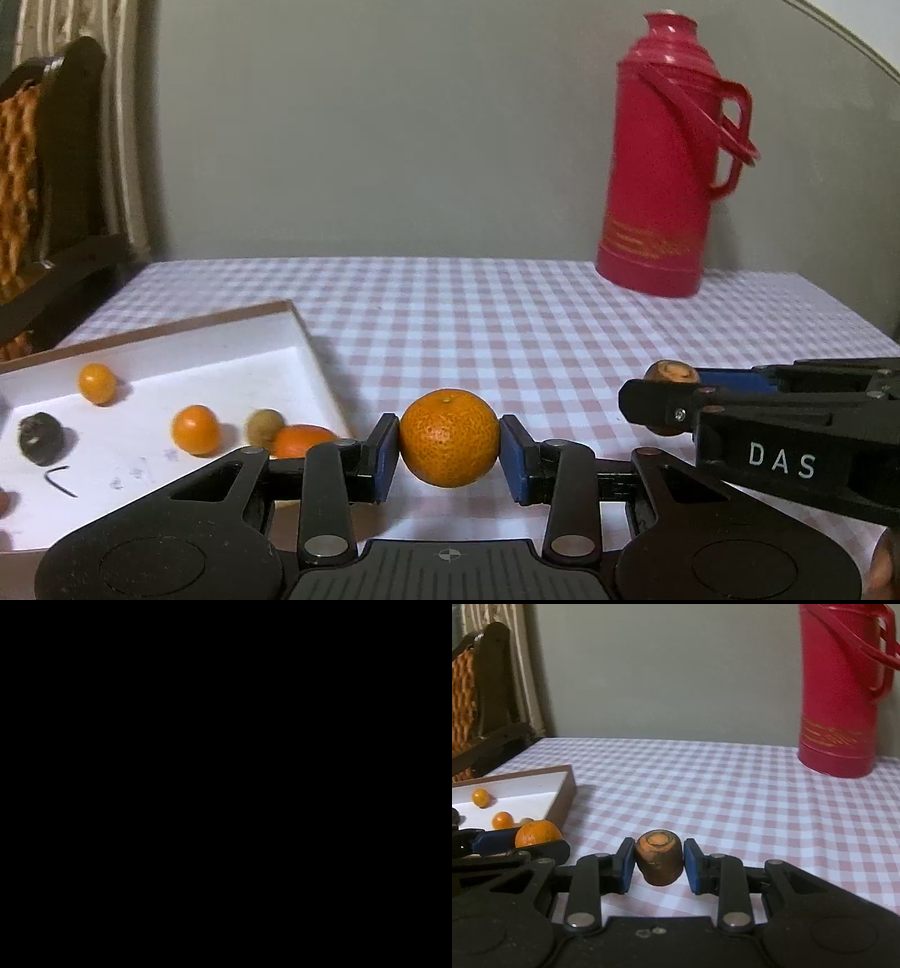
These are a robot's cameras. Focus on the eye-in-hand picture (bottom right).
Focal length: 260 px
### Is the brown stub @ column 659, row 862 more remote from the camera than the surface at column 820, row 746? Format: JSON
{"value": false}

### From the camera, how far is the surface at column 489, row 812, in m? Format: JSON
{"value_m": 0.357}

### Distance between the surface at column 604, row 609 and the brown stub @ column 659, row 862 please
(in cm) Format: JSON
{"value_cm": 63.1}

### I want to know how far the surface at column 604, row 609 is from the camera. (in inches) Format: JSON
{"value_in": 20.6}

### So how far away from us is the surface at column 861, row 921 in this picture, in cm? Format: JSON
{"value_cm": 4.9}

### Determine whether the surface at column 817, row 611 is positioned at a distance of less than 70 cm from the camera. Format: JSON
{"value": true}

